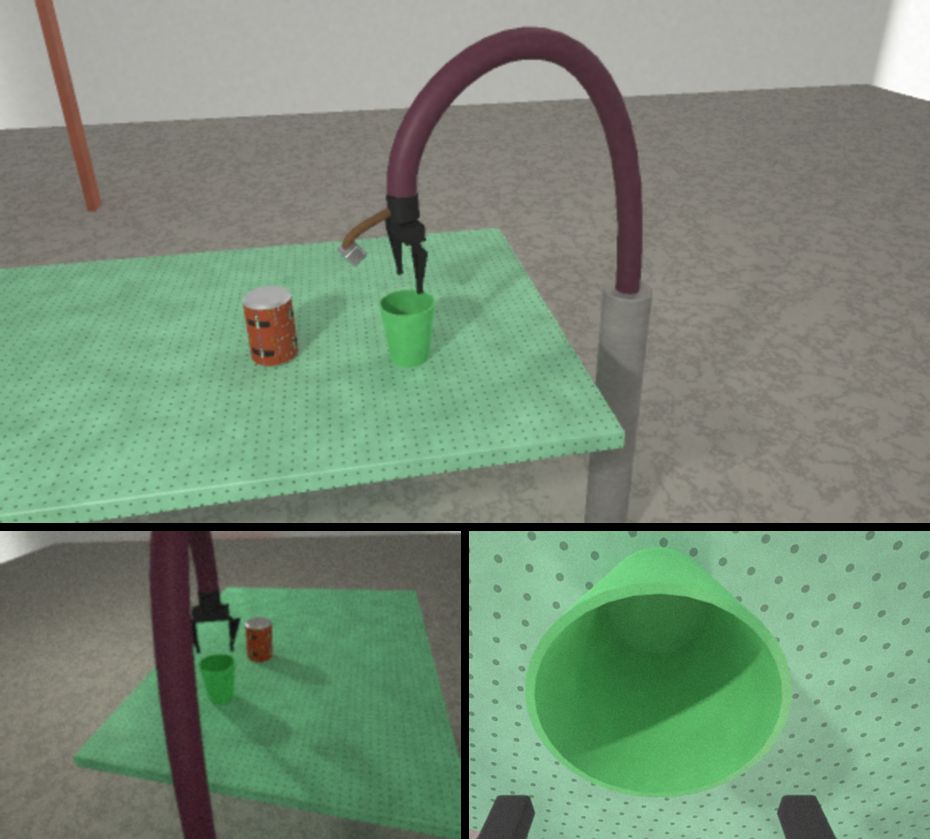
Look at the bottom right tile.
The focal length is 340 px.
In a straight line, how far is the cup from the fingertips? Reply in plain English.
The distance separating the cup from the fingertips is 4.1 inches.
